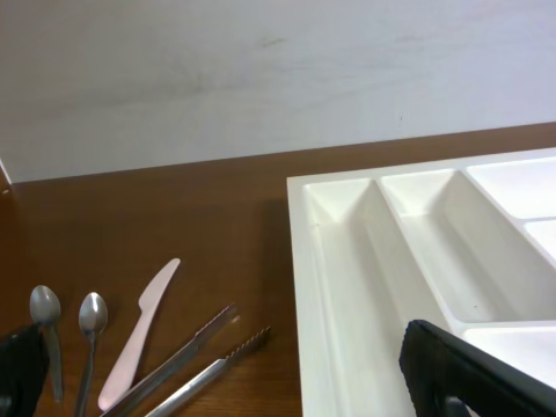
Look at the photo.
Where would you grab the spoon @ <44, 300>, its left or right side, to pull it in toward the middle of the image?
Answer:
Right
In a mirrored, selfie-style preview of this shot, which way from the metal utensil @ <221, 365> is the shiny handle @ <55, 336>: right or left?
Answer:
Right
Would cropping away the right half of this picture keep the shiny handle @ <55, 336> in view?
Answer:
Yes
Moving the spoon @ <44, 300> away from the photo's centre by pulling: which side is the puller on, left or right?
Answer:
Left
